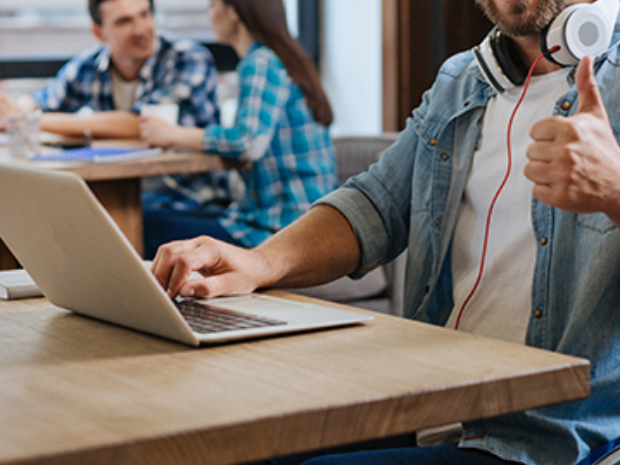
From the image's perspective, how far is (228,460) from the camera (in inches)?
32.7

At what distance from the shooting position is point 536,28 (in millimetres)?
1479

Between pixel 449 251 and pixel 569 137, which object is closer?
pixel 569 137

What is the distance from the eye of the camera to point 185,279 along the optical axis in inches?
51.3

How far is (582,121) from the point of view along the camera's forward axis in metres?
1.06

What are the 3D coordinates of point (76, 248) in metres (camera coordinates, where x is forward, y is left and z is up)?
(1.12, 0.22, -0.01)

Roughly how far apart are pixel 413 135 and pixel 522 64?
186 mm

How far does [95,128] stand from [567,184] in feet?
8.44

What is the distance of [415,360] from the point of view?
1.01m

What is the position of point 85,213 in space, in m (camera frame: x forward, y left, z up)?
(1.04, 0.20, 0.02)

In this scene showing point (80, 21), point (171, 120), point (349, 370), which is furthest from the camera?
point (80, 21)

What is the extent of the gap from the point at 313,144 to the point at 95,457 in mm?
2528

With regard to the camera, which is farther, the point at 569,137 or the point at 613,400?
the point at 613,400

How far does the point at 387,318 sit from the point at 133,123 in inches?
94.3

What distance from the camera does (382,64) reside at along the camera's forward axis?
4.51m

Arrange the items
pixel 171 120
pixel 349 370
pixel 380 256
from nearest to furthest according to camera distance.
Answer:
1. pixel 349 370
2. pixel 380 256
3. pixel 171 120

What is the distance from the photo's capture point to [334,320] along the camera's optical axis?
116 cm

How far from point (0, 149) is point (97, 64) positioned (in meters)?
0.70

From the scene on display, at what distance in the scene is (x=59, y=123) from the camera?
11.4ft

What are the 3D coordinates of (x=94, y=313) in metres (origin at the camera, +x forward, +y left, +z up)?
(1.22, 0.22, -0.08)

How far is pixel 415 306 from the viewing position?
1.55 meters

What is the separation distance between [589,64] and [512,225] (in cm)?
35

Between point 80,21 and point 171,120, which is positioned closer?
point 171,120
